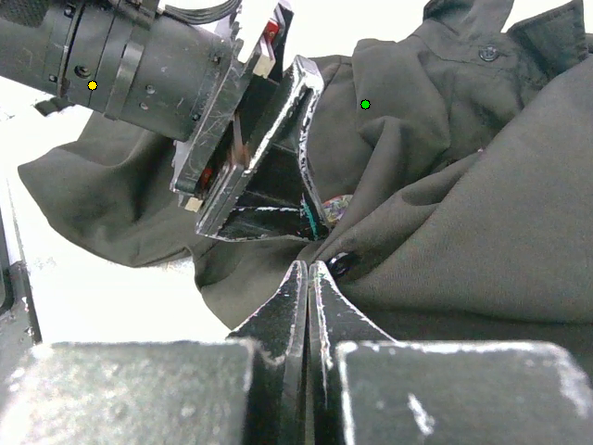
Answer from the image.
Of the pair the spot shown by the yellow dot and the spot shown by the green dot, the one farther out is the spot shown by the green dot.
